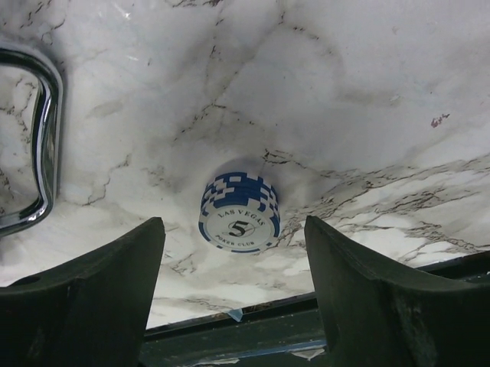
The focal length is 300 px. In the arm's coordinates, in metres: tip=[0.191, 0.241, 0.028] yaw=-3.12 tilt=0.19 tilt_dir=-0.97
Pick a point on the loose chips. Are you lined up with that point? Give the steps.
Loose chips: pixel (240, 223)
Spot straight below the gripper: (234, 224)
Error right in the image ≈ 0.003 m
Error up in the image ≈ 0.004 m
Image right, in the arm's axes = (cos(yaw), sin(yaw)) = (cos(-3.12), sin(-3.12)) = (-1.000, -0.022)
Image up, in the arm's axes = (-sin(yaw), cos(yaw)) = (0.022, -1.000)
Move = error right × image right + error up × image up = 0.003 × (-1.000, -0.022) + 0.004 × (0.022, -1.000) = (-0.003, -0.004) m
Goal = tip + move = (0.191, 0.241) + (-0.003, -0.004) = (0.188, 0.237) m
Distance to move = √((-0.003)² + (-0.004)²) = 0.005 m
Lined up (within 0.02 m)? 0.005 < 0.02, so yes
